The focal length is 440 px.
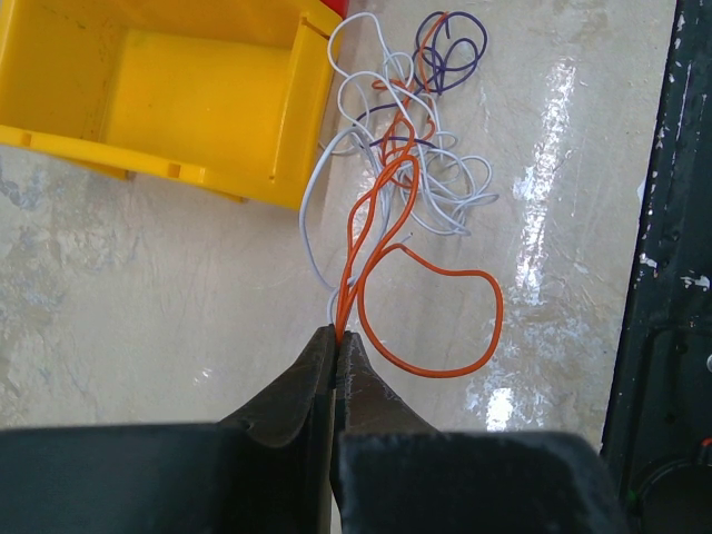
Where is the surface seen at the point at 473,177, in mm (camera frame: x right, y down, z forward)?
(70, -59, 275)

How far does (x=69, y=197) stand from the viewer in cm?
31.4

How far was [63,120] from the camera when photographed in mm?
276

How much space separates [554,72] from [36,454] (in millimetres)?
310

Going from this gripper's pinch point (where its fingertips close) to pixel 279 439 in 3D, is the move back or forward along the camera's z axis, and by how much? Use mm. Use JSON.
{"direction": "back", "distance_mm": 85}

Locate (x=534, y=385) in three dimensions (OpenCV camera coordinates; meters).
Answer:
(0.105, 0.071, 0.265)

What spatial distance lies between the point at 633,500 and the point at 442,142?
9.42 inches

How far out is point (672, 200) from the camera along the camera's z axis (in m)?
0.255

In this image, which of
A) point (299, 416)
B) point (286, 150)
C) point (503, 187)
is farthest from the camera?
point (503, 187)

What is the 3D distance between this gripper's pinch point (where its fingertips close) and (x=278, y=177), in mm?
133

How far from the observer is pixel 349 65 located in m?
0.288

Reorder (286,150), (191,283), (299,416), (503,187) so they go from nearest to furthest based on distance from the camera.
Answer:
(299,416), (286,150), (503,187), (191,283)

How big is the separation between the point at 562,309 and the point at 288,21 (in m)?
0.241

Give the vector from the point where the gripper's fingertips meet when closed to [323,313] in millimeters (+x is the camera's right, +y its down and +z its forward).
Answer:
(-18, 4, 138)

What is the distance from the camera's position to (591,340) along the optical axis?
26.1 centimetres

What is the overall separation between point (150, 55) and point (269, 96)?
0.097 metres

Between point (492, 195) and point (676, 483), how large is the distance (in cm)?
18.7

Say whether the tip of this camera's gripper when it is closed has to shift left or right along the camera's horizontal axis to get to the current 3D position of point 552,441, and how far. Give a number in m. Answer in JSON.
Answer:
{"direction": "right", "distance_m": 0.023}

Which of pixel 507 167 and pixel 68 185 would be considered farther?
pixel 68 185

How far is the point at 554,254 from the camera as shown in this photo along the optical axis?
266mm

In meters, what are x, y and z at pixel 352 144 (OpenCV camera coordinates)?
(-0.007, -0.083, 0.286)

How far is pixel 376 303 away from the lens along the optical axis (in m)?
0.281

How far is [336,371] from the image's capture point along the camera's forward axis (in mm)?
106

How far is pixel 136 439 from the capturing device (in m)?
0.032

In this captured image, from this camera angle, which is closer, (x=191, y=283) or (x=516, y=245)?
(x=516, y=245)

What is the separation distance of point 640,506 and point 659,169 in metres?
0.195

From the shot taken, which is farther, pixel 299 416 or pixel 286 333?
pixel 286 333
